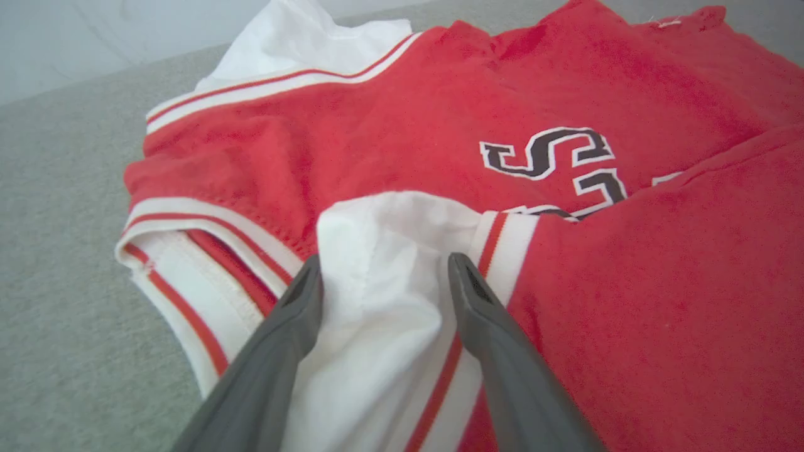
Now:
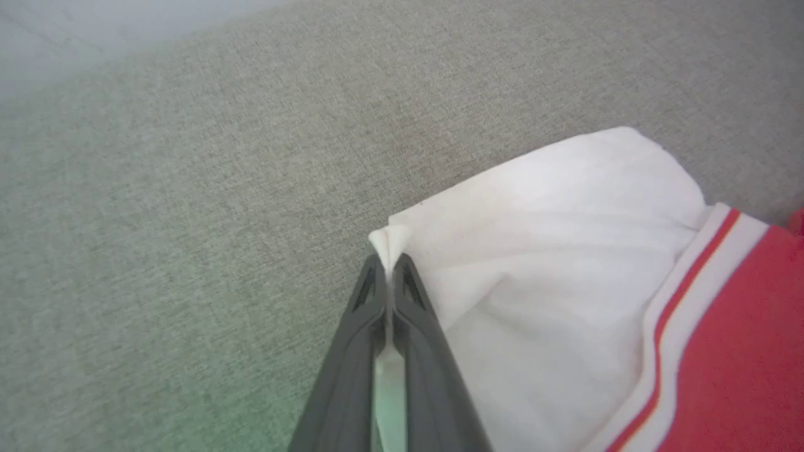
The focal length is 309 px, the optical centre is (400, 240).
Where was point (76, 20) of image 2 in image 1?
[162, 53]
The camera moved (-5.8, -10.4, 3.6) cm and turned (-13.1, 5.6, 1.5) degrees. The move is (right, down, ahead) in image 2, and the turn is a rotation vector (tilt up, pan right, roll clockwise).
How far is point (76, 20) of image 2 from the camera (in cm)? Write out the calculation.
Same point in image 1: (162, 53)
Lens distortion: too large to triangulate
Depth ≈ 21.6 cm
